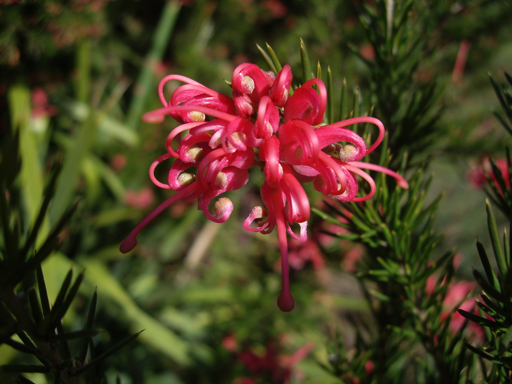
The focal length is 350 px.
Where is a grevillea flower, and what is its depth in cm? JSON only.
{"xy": [259, 145], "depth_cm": 6.2}
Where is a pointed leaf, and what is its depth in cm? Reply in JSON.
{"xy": [495, 240], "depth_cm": 5.7}
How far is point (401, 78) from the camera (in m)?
0.088
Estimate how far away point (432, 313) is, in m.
0.079
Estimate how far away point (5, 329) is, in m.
0.046
